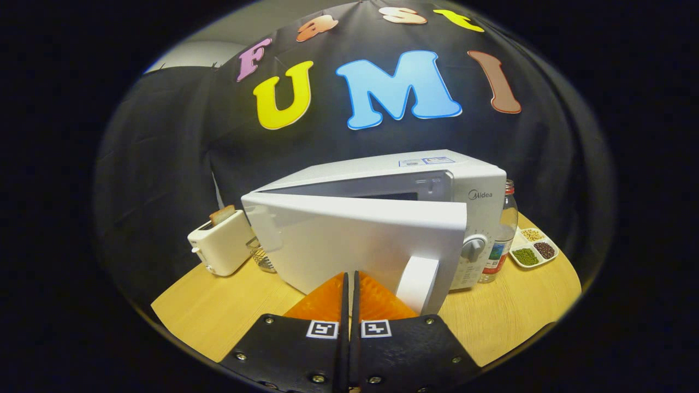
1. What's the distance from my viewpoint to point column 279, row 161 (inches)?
Roughly 25.1 in from the viewpoint.
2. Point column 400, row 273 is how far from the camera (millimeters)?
Maybe 129 mm.
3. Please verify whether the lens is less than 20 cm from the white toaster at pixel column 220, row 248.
no
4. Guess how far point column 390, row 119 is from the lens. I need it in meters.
About 0.468 m.
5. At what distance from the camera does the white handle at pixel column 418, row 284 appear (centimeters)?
Depth: 10.0 cm.
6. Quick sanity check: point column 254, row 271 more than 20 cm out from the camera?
yes
